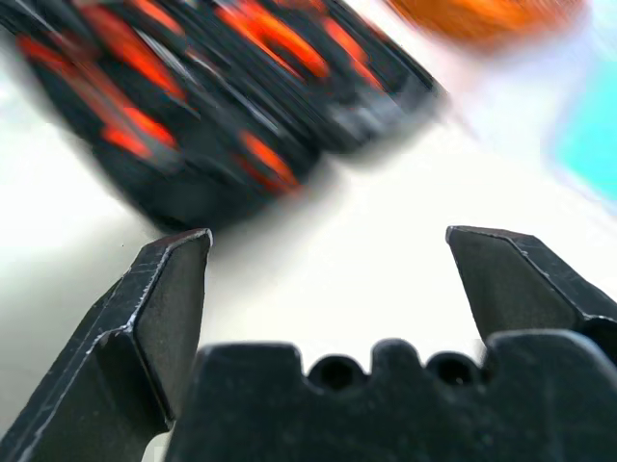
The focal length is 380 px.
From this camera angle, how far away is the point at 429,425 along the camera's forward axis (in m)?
0.04

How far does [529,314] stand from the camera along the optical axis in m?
0.07

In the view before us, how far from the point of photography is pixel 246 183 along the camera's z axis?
247mm

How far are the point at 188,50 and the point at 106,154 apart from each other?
119 mm

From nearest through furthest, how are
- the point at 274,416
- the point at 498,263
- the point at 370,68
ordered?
the point at 274,416 → the point at 498,263 → the point at 370,68

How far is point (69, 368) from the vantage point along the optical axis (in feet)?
0.17

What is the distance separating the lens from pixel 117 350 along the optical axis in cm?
5.7

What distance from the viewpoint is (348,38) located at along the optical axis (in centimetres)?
34.4

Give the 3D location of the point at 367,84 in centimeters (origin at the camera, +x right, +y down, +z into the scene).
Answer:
(5.2, -12.3, 32.2)

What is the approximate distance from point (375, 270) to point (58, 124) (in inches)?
9.42

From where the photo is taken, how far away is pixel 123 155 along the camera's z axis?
0.787ft

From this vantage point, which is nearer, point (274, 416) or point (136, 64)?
point (274, 416)

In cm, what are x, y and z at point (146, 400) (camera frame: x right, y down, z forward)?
(-2.7, 2.9, 6.2)

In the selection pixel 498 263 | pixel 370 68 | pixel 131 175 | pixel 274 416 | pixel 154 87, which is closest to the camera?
pixel 274 416

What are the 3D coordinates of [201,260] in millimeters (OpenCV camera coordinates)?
(-27, 8, 99)

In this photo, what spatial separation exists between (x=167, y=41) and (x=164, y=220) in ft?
0.54

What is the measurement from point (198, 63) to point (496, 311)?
28.9cm

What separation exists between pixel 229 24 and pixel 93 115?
5.67 inches

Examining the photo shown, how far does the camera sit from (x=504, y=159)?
1.114 feet

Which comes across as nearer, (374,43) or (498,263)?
(498,263)

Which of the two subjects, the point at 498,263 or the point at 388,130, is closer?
the point at 498,263

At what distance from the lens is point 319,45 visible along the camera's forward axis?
331 mm
